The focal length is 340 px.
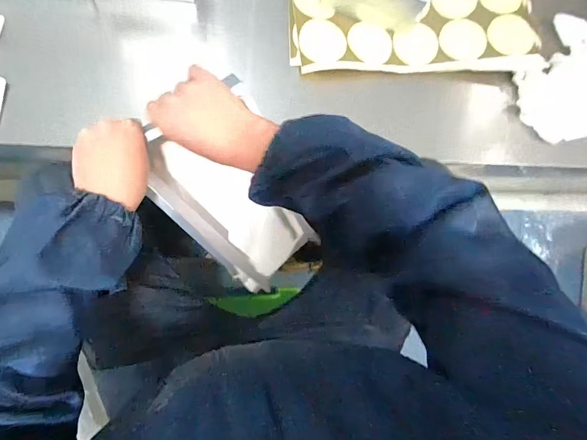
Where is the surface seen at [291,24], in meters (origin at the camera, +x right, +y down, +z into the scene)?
(-0.007, -0.327, 0.566)

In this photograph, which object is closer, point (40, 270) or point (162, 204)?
point (40, 270)

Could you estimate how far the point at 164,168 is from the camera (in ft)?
1.351

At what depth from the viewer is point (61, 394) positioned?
0.832 ft

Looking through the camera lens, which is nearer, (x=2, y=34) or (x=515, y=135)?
(x=2, y=34)

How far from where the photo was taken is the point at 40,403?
0.242m

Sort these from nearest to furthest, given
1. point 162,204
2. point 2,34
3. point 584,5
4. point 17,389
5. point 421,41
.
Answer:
point 17,389 < point 162,204 < point 2,34 < point 421,41 < point 584,5

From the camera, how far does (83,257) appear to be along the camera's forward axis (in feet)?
0.861

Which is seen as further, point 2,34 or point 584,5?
point 584,5

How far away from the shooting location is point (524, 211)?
1.080 meters

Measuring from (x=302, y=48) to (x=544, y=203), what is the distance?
935 millimetres

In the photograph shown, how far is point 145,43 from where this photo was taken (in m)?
0.586

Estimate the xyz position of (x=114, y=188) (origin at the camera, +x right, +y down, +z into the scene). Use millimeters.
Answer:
(-165, -29, 297)

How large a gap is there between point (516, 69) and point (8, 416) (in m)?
0.816

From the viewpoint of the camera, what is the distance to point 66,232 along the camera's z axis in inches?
10.07

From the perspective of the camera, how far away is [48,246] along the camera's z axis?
0.806 feet

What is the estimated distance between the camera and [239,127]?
31.8cm

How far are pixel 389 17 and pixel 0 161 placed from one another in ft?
2.146

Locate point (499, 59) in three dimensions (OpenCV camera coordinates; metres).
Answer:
(0.346, -0.274, 0.605)

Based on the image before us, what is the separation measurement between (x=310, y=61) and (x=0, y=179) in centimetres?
49.5

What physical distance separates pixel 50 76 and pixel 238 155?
44.8cm

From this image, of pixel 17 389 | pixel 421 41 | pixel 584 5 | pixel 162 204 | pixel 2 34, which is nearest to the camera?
pixel 17 389

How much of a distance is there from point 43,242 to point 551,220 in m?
1.284
